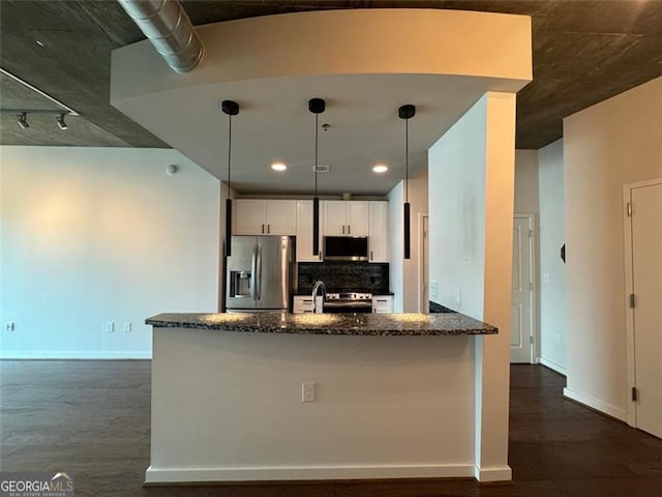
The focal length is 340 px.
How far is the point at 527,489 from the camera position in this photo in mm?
2078

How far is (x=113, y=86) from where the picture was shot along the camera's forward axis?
226 cm

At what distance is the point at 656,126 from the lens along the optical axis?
9.00 ft

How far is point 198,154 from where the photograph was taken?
349 cm

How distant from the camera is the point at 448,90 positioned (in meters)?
2.14

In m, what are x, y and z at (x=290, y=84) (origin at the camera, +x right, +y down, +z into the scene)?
(-0.25, -0.99, 2.08)

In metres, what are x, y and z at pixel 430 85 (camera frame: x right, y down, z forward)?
(0.60, -0.99, 2.08)

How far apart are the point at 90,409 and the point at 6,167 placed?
12.0ft

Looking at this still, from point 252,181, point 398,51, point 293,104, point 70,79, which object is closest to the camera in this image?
point 398,51

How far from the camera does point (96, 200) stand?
15.3 feet

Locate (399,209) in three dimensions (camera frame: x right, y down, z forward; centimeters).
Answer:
(91, -51, 455)

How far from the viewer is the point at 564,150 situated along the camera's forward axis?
3578 mm

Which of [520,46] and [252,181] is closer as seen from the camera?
[520,46]

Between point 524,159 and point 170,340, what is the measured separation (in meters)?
4.61

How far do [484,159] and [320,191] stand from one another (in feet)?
10.8

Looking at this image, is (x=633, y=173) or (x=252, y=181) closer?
(x=633, y=173)

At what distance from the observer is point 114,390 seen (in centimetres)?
356

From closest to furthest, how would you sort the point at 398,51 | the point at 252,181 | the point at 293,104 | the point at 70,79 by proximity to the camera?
the point at 398,51, the point at 293,104, the point at 70,79, the point at 252,181

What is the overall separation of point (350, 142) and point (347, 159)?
1.74 feet

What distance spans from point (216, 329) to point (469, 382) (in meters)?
1.62

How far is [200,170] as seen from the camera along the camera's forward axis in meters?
4.75

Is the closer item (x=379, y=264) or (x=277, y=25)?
(x=277, y=25)

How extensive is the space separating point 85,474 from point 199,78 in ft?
8.54
